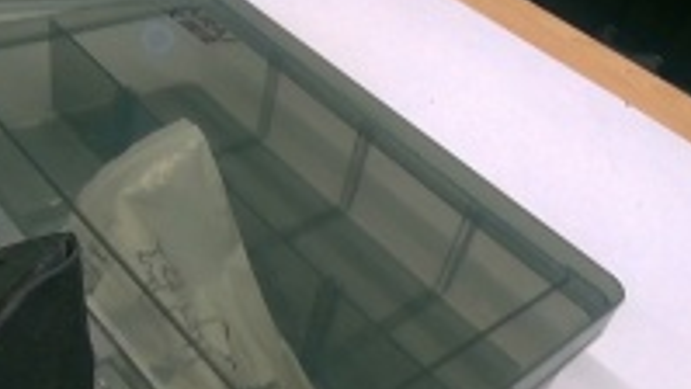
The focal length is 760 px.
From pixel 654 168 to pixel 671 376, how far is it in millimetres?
131

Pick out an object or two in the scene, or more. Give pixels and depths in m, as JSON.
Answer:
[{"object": "packet", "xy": [185, 276], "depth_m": 0.198}]

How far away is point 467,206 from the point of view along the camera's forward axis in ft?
0.777

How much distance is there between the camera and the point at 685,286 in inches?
11.46

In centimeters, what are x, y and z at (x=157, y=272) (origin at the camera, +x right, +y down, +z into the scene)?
(-4.6, 1.9, 18.5)

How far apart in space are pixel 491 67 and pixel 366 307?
7.72 inches

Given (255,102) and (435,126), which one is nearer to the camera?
(255,102)

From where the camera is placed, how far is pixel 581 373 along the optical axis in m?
0.245

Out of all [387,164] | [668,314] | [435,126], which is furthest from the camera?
[435,126]

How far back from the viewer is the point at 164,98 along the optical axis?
1.004 ft

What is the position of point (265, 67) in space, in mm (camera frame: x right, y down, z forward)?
(-30, -48, 288)

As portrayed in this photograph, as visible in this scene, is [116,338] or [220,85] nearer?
[116,338]

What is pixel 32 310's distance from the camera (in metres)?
0.078

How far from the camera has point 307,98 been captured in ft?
0.905

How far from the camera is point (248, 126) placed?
11.95 inches

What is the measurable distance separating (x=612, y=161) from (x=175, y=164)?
0.736ft

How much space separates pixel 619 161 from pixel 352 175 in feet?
0.496

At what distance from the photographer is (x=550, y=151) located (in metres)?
0.347
